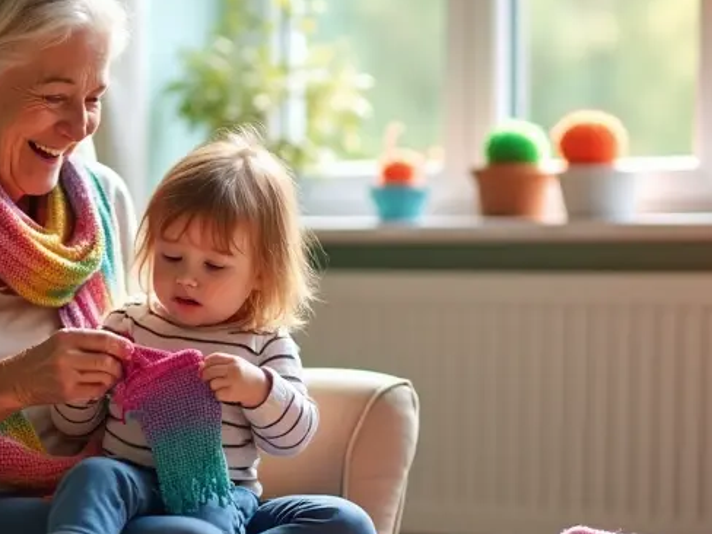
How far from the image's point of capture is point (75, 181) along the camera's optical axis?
2.18 metres

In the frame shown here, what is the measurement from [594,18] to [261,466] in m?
1.61

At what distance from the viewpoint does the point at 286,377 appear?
197 cm

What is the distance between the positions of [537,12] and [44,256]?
1.75 metres

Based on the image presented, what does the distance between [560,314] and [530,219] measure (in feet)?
0.64

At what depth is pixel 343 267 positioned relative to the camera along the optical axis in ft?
11.6

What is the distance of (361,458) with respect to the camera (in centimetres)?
213

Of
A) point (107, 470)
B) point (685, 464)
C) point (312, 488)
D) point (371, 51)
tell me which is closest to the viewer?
point (107, 470)

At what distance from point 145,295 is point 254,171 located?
9.7 inches

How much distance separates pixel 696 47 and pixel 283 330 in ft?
5.28

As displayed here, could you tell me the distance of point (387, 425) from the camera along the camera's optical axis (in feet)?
7.05

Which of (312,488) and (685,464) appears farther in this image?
(685,464)

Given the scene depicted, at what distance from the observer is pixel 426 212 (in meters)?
3.59

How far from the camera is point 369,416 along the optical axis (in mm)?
2144

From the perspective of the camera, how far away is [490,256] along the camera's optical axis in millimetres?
3400

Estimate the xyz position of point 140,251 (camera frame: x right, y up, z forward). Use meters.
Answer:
(-0.25, 0.02, 2.01)

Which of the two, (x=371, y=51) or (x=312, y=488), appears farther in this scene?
(x=371, y=51)

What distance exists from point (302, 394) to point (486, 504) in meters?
1.45

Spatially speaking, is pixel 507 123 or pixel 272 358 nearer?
pixel 272 358

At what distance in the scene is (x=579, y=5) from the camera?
351 centimetres

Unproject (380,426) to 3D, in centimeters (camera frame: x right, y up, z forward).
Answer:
(3, -19, 214)

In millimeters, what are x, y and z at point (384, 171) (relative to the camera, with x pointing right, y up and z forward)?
(55, 185, 3435)

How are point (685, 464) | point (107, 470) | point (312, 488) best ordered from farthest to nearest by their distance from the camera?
point (685, 464)
point (312, 488)
point (107, 470)
